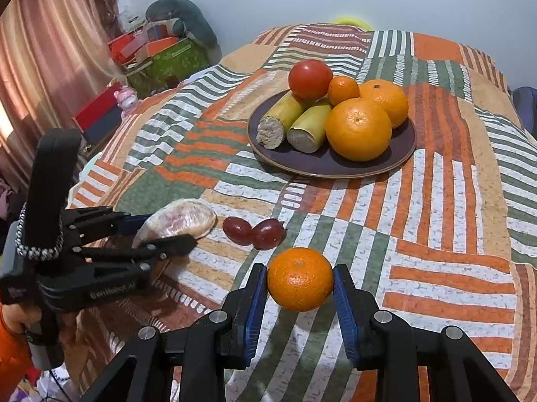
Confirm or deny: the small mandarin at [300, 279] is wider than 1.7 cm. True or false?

True

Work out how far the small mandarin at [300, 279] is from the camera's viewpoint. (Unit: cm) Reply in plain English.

The small mandarin at [300, 279] appears at a camera distance of 10.5 cm.

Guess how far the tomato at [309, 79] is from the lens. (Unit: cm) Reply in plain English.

Along the camera's viewing axis, the tomato at [309, 79] is 21.9 cm out.

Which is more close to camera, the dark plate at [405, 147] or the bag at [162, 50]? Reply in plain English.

For the dark plate at [405, 147] versus the bag at [162, 50], closer to the camera is the dark plate.

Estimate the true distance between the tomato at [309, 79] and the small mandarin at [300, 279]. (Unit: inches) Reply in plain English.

Going straight from the tomato at [309, 79] to the small mandarin at [300, 279] covers 8.0 in.

